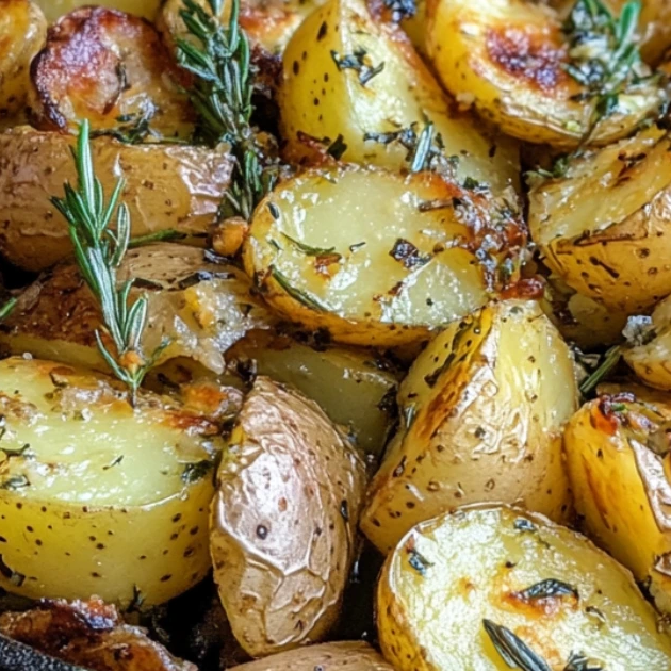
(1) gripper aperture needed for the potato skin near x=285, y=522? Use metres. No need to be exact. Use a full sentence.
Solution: The breadth of the potato skin near x=285, y=522 is about 0.02 metres.
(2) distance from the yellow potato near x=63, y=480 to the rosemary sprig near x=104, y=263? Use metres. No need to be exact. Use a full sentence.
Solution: A string stretched from the yellow potato near x=63, y=480 to the rosemary sprig near x=104, y=263 would measure 0.04 metres.
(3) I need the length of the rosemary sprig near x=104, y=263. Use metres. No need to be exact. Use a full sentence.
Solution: The overall length of the rosemary sprig near x=104, y=263 works out to 0.05 metres.
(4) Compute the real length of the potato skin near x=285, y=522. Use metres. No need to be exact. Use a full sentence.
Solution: The object referred to as the potato skin near x=285, y=522 is roughly 0.04 metres long.
